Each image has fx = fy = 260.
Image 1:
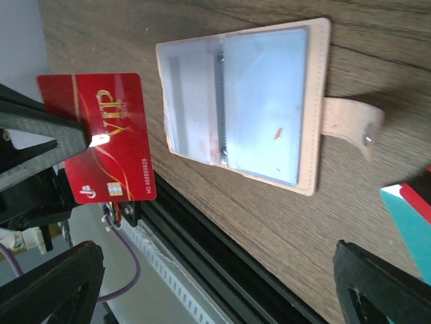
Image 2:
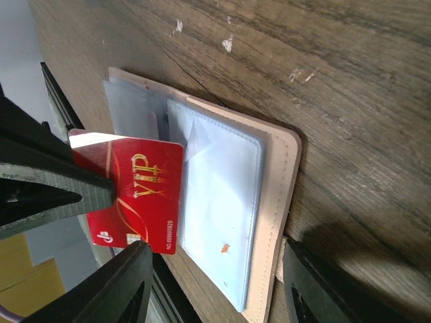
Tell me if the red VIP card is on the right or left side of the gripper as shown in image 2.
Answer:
left
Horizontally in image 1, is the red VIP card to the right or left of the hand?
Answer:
left
